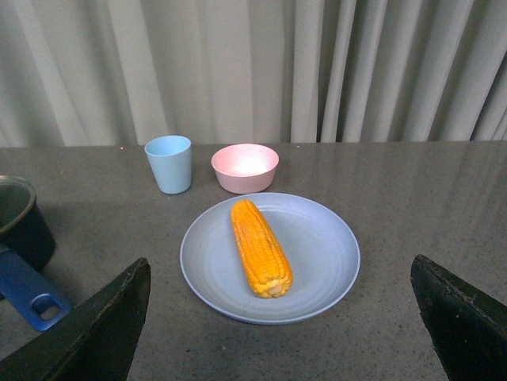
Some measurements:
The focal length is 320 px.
(1) distance left right from fingers to the plate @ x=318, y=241 (centimeters)? Reply in plain English.
Solution: Approximately 8.1 cm to the right.
(2) how far ahead along the gripper direction is the plate
[centimeters] Reply in plain English.
Solution: Approx. 27.2 cm.
(3) fingers to the corn how far
[centimeters] Reply in plain English.
Solution: Distance is 25.6 cm.
